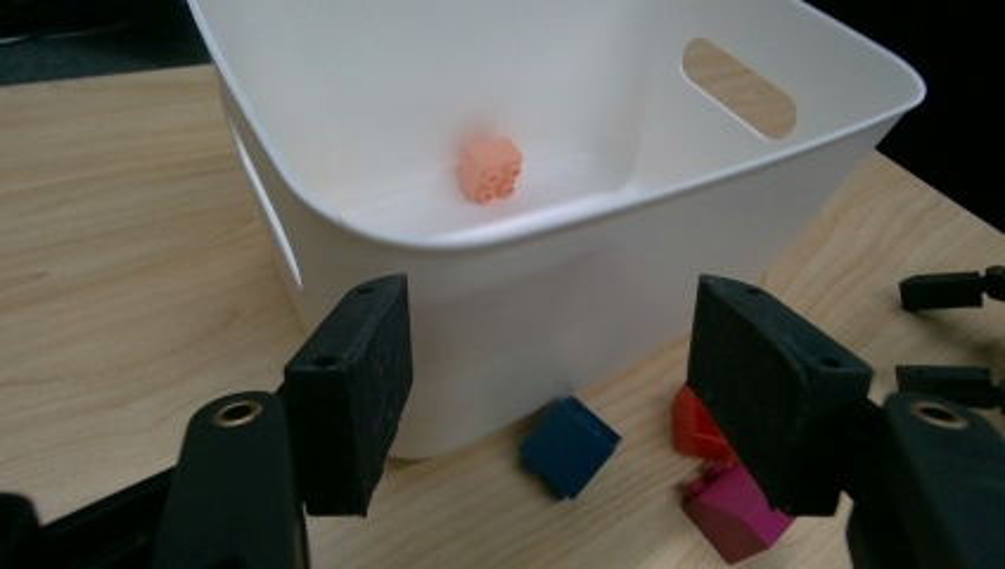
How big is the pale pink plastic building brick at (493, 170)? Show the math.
Real span ≈ 3.8 cm
Edge pixels: (458, 170), (520, 170)
Apparent span = 520 - 458 = 62 px
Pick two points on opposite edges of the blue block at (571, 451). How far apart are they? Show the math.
Real span ≈ 2.9 cm
Edge pixels: (541, 425), (595, 471)
Apparent span = √((595 - 541)² + (471 - 425)²) = 71 px
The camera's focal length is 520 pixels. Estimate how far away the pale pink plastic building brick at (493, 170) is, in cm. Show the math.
Depth = focal length · real span / apparent span = 520 · 3.8 / 62 = 31.9 cm
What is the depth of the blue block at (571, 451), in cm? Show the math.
Depth = focal length · real span / apparent span = 520 · 2.9 / 71 = 21.2 cm
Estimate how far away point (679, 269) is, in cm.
18.7
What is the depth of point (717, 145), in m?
0.30
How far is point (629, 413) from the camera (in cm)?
25.9
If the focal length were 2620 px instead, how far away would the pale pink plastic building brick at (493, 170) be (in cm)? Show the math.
Depth = focal length · real span / apparent span = 2620 · 3.8 / 62 = 160.6 cm
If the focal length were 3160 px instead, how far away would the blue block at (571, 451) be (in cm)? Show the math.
Depth = focal length · real span / apparent span = 3160 · 2.9 / 71 = 129.1 cm
